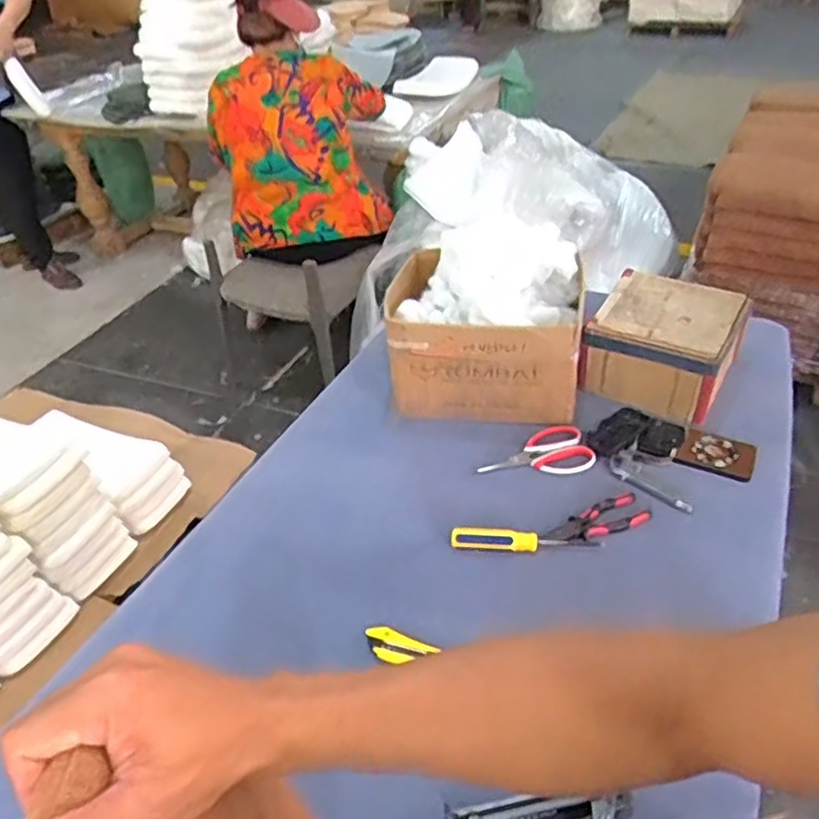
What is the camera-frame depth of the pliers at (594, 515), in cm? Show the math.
Opposite edges: (542, 545), (648, 509)
Real span across the view ~ 15.6 cm
Apparent span = sqrt((648 - 542)**2 + (545 - 509)**2) = 112 px
Focal length ~ 700 px
Distance from the camera = focal length * real span / apparent span = 700 * 15.6 / 112 = 97.5 cm
